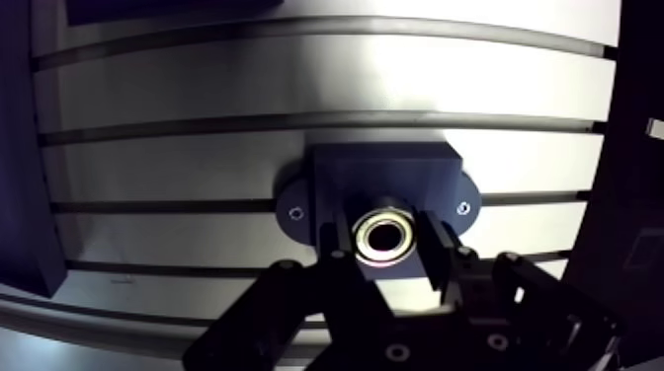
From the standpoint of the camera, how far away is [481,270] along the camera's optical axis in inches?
4.80

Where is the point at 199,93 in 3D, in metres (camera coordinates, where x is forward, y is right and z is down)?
(0.189, -0.062, -0.051)

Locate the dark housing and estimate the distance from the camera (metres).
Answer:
(387, 176), 0.181 metres

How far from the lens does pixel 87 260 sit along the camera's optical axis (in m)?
0.240

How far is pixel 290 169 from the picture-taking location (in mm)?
209

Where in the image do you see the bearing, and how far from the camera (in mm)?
(385,236), 182 mm

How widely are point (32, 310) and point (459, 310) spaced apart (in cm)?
36.4

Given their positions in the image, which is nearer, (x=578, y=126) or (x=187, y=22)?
(x=187, y=22)

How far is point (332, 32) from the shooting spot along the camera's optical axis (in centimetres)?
18.1

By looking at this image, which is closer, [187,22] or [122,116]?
[187,22]

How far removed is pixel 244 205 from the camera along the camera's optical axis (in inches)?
8.85

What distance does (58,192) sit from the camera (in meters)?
0.215

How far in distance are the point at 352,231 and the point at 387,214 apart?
0.060 ft

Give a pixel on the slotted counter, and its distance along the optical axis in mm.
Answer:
[295,98], 191 mm

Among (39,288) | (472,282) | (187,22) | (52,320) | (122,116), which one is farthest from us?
(52,320)

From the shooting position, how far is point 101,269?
246mm

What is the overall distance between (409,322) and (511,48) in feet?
0.522

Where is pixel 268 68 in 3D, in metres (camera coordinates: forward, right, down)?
(0.184, -0.025, -0.061)

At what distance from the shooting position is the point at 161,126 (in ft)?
0.668

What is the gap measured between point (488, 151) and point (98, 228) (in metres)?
0.255
